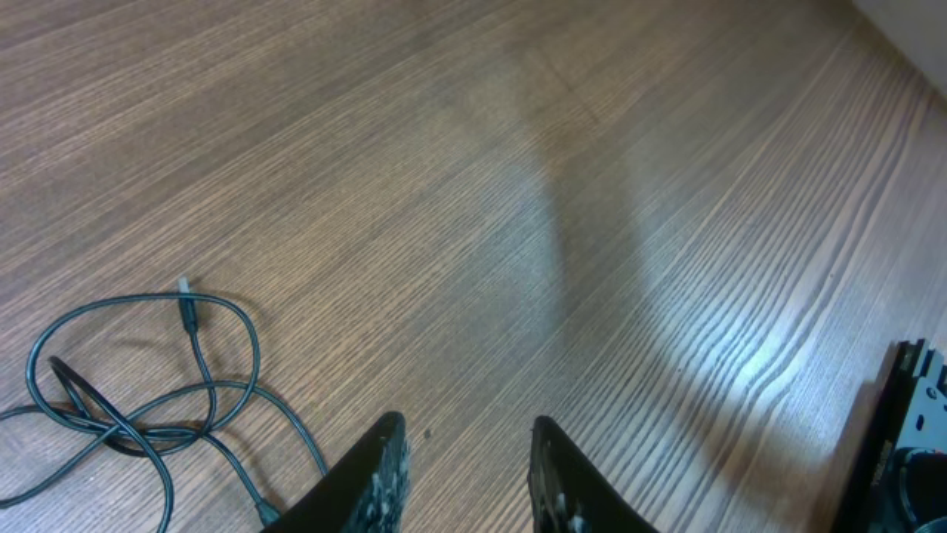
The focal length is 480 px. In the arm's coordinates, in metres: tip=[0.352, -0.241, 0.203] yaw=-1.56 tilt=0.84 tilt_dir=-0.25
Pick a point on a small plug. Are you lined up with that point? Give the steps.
Small plug: at (185, 304)
Where the gripper would land if lowered straight down: (375, 438)
Gap right in the image: about -0.113 m
Gap up in the image: about 0.071 m
Image right, in the arm's axes = (cos(yaw), sin(yaw)) = (cos(-1.56), sin(-1.56)) = (0.011, -1.000)
Image up, in the arm's axes = (-sin(yaw), cos(yaw)) = (1.000, 0.011)
Move = gap right * image right + gap up * image up = -0.113 * (0.011, -1.000) + 0.071 * (1.000, 0.011) = (0.070, 0.114) m
Target = tip + move = (0.352, -0.241) + (0.070, 0.114) = (0.422, -0.127) m
Distance to move = sqrt(0.070^2 + 0.114^2) = 0.134 m
Lined up (within 0.02 m)? 0.134 >= 0.02, so no
